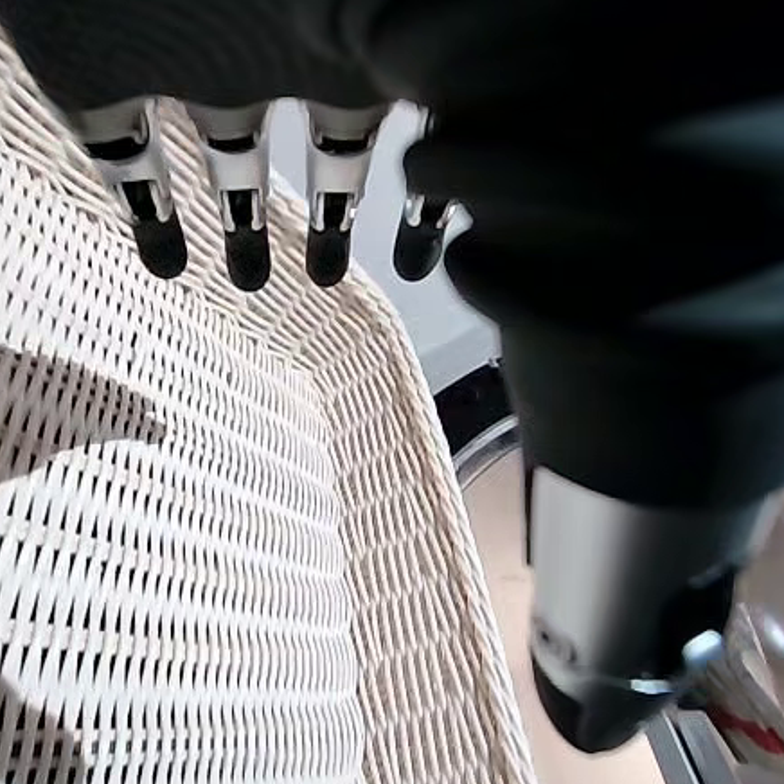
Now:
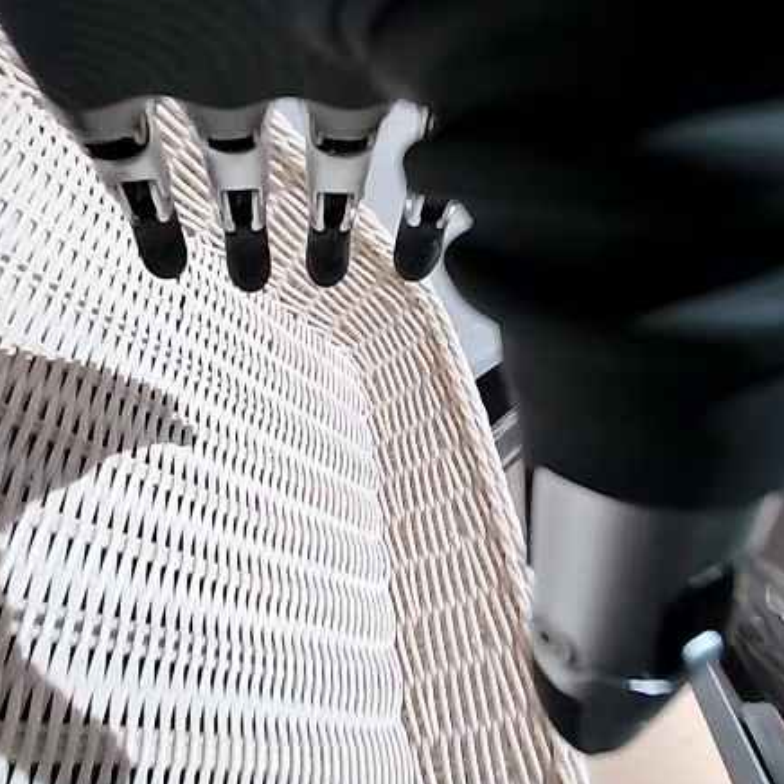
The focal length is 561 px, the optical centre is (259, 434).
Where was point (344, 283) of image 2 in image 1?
[305, 307]
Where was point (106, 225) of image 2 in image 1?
[48, 259]
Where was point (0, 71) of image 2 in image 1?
out of view
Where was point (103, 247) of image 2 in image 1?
[45, 285]
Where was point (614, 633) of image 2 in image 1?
on the gripper
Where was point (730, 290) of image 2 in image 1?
on the gripper
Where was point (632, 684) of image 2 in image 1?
on the gripper
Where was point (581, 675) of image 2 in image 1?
on the gripper
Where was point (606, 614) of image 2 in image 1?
on the gripper
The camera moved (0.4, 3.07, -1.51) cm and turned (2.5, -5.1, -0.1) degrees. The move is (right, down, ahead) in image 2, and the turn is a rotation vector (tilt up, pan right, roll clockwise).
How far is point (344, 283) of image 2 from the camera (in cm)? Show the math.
In image 1: (305, 307)
Lens distortion: small
With the camera's turn undone = (305, 307) rotated by (-2.5, 5.1, 0.1) degrees = (355, 331)
Shift in y = 331 - 283 = 48 px
Pixels from centre = 331 - 434 = -103 px
Depth = (focal length * move down - pixels from centre * move ahead) / shift = (561 * 3.07 - (-103) * (-1.51)) / 48 = (1722.27 - 155.53) / 48 = 1566.74 / 48 = 32.6 cm
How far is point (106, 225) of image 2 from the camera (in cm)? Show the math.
In image 1: (48, 259)
Lens distortion: small
With the camera's turn undone = (48, 259) rotated by (-2.5, 5.1, 0.1) degrees = (106, 290)
Shift in y = 290 - 225 = 65 px
Pixels from centre = 290 - 434 = -144 px
Depth = (focal length * move down - pixels from centre * move ahead) / shift = (561 * 3.07 - (-144) * (-1.51)) / 65 = (1722.27 - 217.44) / 65 = 1504.83 / 65 = 23.2 cm
